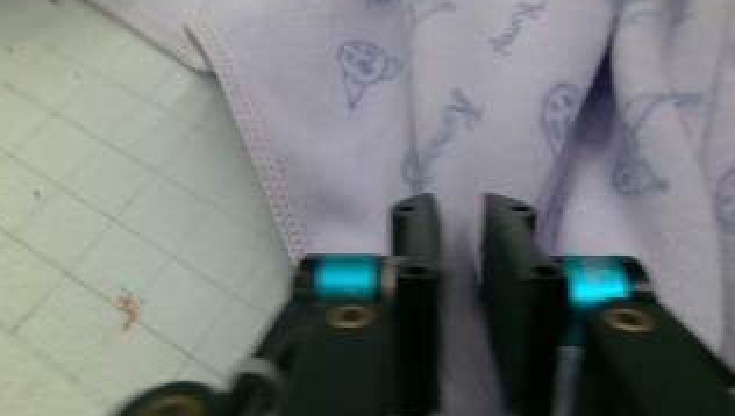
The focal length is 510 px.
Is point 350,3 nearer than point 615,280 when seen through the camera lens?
No

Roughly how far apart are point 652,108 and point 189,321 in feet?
0.486

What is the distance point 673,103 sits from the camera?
144 mm

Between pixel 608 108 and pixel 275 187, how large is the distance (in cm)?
11.1

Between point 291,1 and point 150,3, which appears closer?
point 291,1

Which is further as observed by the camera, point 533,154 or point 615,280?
point 533,154

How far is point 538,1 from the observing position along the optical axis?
0.172 m

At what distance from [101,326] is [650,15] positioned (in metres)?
0.198

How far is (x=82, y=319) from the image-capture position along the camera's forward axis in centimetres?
14.8

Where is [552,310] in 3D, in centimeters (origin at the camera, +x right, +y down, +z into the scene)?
(2.9, 1.6, 7.6)

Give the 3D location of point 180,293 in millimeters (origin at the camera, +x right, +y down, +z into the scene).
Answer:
(-53, 25, 150)

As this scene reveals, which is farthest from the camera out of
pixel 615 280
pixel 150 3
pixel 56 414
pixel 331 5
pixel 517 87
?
pixel 150 3

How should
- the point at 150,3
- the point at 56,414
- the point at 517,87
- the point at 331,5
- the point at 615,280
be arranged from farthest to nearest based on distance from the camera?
the point at 150,3 > the point at 331,5 > the point at 517,87 > the point at 56,414 > the point at 615,280

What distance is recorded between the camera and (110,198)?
16.5 cm

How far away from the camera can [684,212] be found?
121mm

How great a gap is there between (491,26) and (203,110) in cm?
10.3

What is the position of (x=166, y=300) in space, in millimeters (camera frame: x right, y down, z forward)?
(-57, 27, 149)

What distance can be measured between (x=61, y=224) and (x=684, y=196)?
0.180 m

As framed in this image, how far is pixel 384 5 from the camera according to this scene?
0.609 feet

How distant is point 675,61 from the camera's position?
0.529ft

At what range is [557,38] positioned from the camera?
16.3cm

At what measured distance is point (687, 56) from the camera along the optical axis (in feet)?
0.529

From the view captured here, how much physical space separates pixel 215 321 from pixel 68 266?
0.049 m
